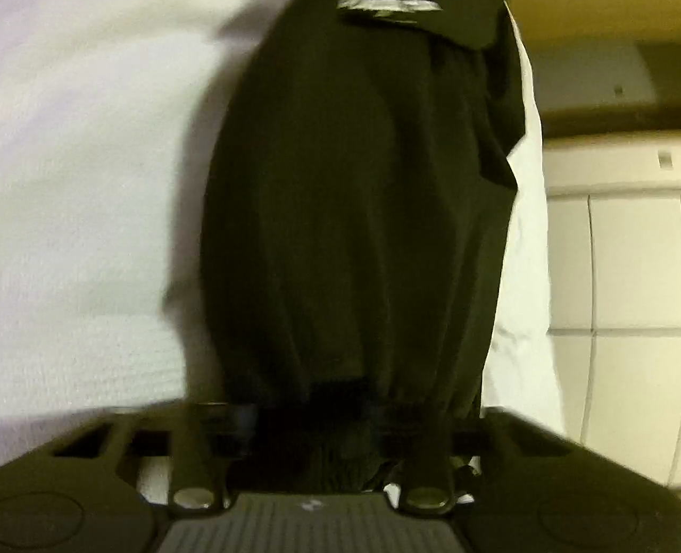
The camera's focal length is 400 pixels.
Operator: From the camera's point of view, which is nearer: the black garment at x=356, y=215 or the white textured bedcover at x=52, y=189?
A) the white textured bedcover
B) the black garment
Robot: A
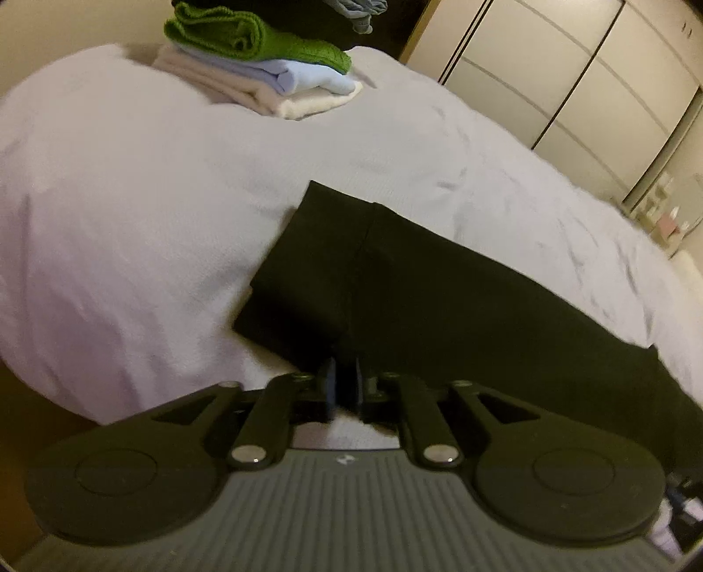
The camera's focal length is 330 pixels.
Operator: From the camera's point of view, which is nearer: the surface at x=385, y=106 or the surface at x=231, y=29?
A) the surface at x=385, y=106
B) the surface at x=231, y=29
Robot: B
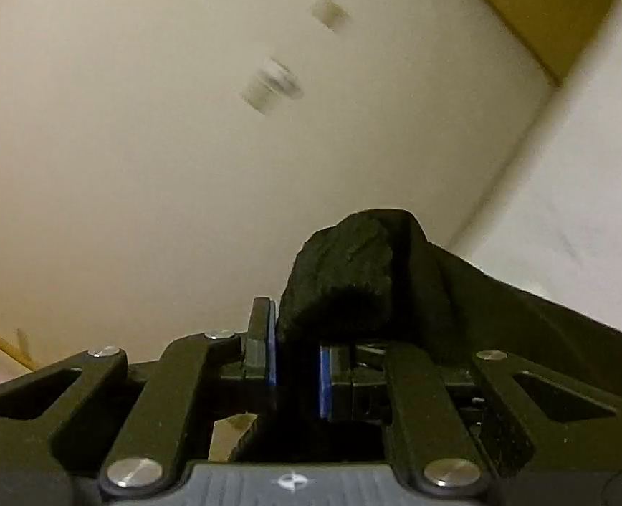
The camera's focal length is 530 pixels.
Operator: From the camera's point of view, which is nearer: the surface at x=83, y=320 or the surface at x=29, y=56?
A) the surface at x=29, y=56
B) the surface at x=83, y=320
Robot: A
